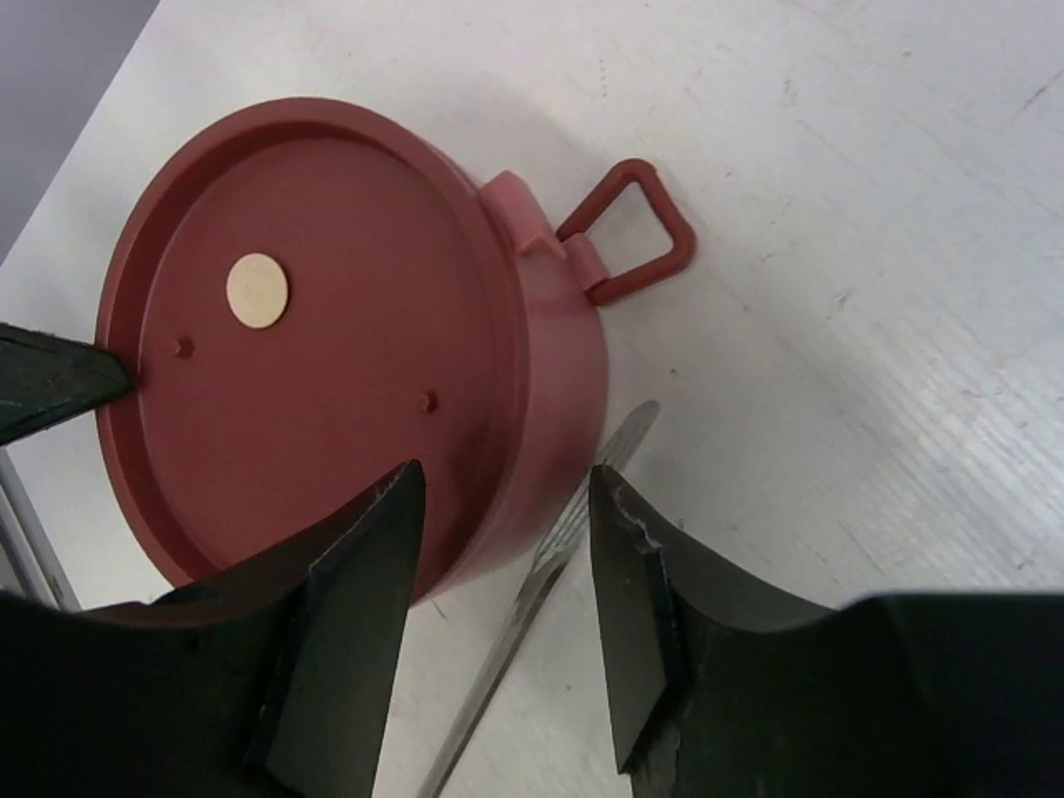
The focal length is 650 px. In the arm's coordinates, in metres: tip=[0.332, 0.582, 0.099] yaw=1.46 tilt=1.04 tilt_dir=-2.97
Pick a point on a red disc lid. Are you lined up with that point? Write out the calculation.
Red disc lid: at (389, 361)
Spot straight below the gripper: (505, 481)
Error right in the picture ~ -0.036 m
Error up in the picture ~ 0.030 m
Picture right, in the arm's axes = (cos(yaw), sin(yaw)) = (cos(1.46), sin(1.46)) = (0.111, 0.994)
Picture up, in the arm's axes = (-sin(yaw), cos(yaw)) = (-0.994, 0.111)
Move = error right * picture right + error up * picture up = -0.036 * (0.111, 0.994) + 0.030 * (-0.994, 0.111) = (-0.034, -0.032) m
New position = tip + move = (0.332, 0.582) + (-0.034, -0.032) = (0.298, 0.550) m
Length of the move = sqrt((-0.034)**2 + (-0.032)**2) = 0.047 m
Lined up (within 0.02 m)? 0.047 >= 0.02, so no
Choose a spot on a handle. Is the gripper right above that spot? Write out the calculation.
Handle: at (634, 170)
Spot straight below the gripper: (505, 481)
Error right in the picture ~ 0.013 m
Error up in the picture ~ 0.098 m
Picture right, in the arm's axes = (cos(yaw), sin(yaw)) = (cos(1.46), sin(1.46)) = (0.111, 0.994)
Picture up, in the arm's axes = (-sin(yaw), cos(yaw)) = (-0.994, 0.111)
Move = error right * picture right + error up * picture up = 0.013 * (0.111, 0.994) + 0.098 * (-0.994, 0.111) = (-0.096, 0.024) m
New position = tip + move = (0.332, 0.582) + (-0.096, 0.024) = (0.236, 0.606) m
Length of the move = sqrt((-0.096)**2 + 0.024**2) = 0.099 m
Lined up (within 0.02 m)? 0.099 >= 0.02, so no
